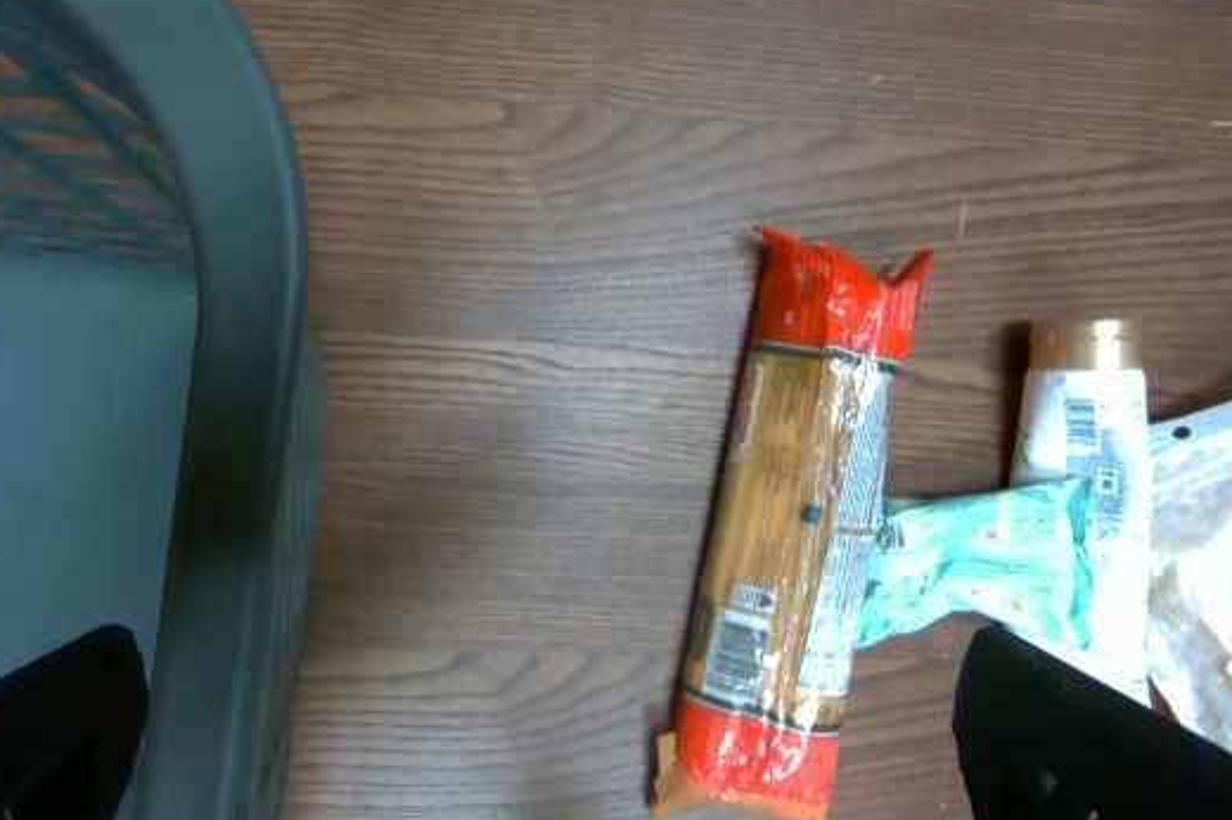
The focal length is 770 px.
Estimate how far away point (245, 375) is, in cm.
11.4
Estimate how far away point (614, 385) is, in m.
0.405
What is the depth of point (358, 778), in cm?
39.7
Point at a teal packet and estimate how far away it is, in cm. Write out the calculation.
Pixel: (974, 553)
Edge pixels: (870, 562), (1086, 562)
Apparent size = 1086 - 870 = 216 px
Physical size ≈ 10.6 cm
Depth = focal length · physical size / apparent size = 770 · 10.6 / 216 = 37.8 cm
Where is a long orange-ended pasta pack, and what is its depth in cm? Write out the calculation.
Pixel: (749, 752)
Edge pixels: (715, 520), (869, 549)
Apparent size = √((869 - 715)² + (549 - 520)²) = 157 px
Physical size ≈ 7.3 cm
Depth = focal length · physical size / apparent size = 770 · 7.3 / 157 = 35.8 cm
